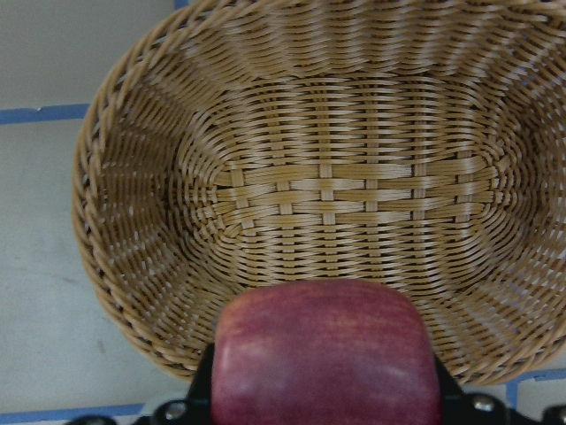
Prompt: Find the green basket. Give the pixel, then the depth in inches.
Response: I don't see a green basket.

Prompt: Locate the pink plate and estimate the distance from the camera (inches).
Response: I can't see the pink plate here.

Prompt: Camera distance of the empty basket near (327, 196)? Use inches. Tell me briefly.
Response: Around 11.4 in.

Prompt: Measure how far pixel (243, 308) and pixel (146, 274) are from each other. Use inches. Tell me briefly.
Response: Roughly 5.5 in.

